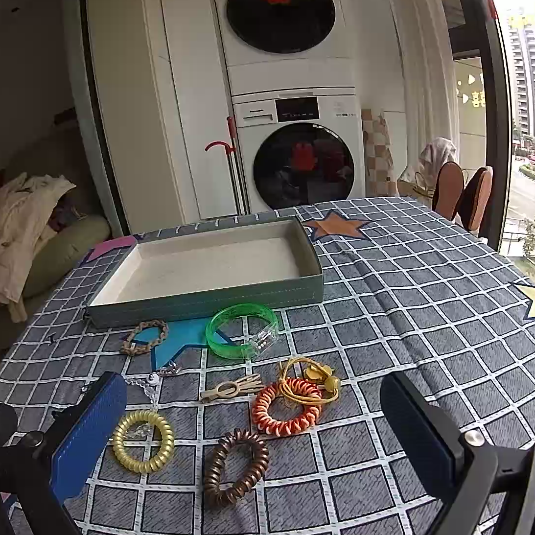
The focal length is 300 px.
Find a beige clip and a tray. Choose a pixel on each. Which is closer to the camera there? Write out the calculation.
Beige clip: pixel (250, 383), depth ≈ 25.4 cm
Tray: pixel (193, 275), depth ≈ 43.9 cm
Depths: 25.4 < 43.9
Closer: beige clip
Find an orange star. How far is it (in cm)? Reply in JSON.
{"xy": [332, 224], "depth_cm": 53.8}
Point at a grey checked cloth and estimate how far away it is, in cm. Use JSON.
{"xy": [421, 300], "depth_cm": 31.3}
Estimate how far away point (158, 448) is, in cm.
20.5
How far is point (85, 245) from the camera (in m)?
1.041
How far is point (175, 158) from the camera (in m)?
1.169
